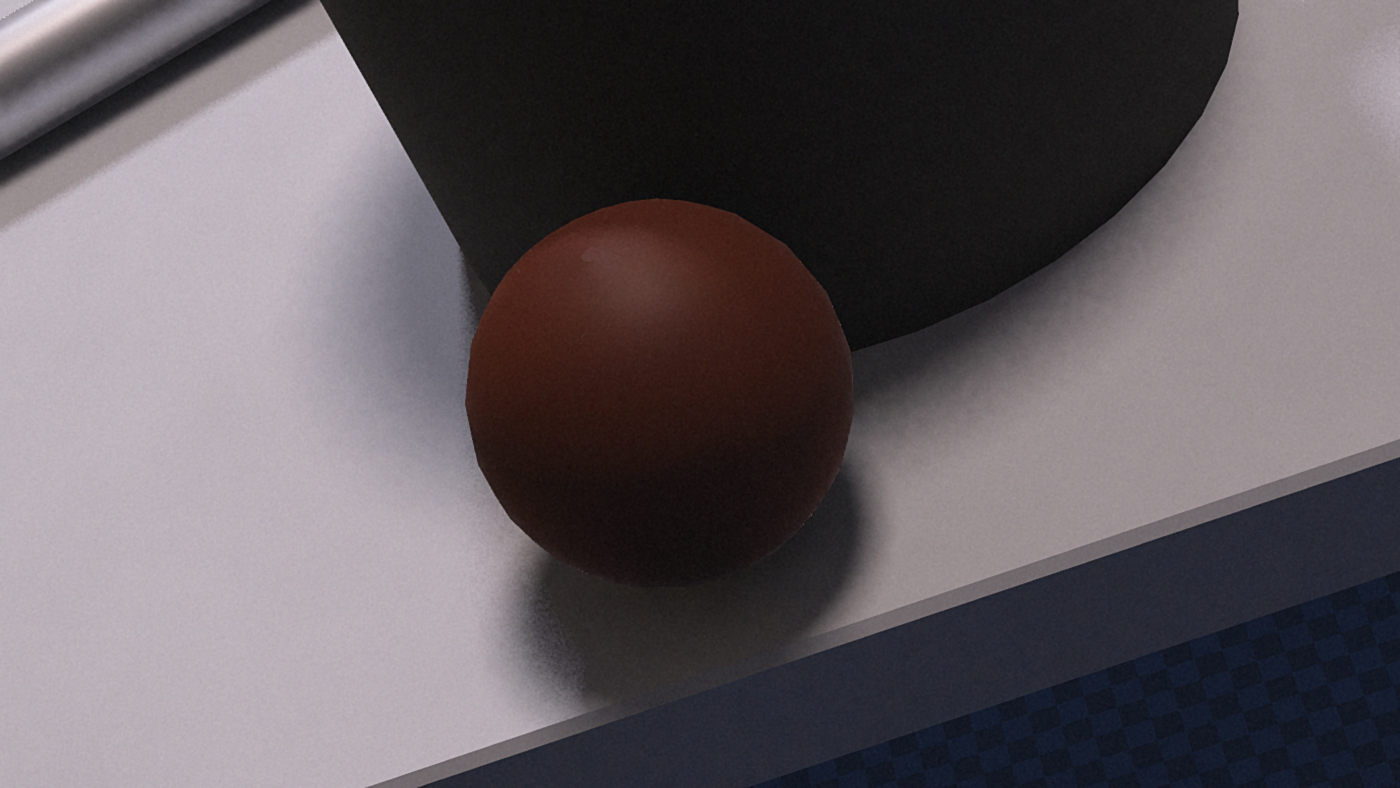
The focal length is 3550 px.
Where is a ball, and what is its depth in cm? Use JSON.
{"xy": [659, 394], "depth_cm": 57.7}
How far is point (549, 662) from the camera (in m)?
0.622
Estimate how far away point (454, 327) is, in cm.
69.8
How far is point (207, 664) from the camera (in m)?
0.652
